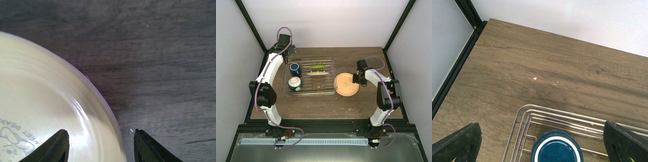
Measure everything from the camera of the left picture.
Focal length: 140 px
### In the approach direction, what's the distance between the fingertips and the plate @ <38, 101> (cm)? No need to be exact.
3 cm ahead.

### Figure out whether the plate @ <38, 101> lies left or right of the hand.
From what I can see, left.

